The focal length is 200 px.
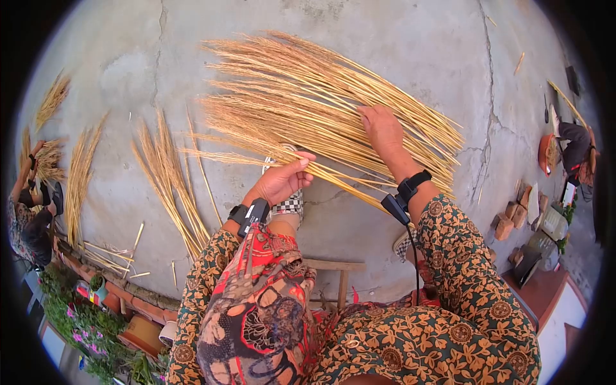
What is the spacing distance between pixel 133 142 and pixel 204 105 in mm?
264

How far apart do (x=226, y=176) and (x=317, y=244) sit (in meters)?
0.33

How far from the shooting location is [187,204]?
49.3cm

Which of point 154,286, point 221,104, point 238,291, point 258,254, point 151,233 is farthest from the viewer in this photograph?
point 154,286

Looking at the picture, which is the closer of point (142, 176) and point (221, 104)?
point (221, 104)

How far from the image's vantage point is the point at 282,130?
1.382 feet

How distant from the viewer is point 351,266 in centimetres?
62.5

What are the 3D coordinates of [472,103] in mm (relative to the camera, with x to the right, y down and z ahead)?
(546, -319, 423)

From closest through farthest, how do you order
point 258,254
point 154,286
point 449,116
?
point 258,254, point 449,116, point 154,286

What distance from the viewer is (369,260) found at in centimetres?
63.4

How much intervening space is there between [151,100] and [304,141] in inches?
17.53

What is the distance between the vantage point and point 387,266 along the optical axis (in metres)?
0.66

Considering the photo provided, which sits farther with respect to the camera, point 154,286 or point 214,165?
point 154,286

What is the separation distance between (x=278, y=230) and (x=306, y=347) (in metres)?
0.23

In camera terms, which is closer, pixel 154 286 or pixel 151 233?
pixel 151 233

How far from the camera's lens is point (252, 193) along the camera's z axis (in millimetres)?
373

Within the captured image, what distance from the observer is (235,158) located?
363 mm

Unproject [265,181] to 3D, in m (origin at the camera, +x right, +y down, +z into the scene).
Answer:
(-0.080, -0.036, 0.376)

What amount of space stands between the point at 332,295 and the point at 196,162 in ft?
2.19

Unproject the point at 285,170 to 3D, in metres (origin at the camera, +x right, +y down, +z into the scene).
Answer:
(-0.042, -0.057, 0.374)

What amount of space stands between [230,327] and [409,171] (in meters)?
0.36

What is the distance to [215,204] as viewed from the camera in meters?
0.51

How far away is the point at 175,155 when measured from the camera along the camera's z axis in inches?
16.97
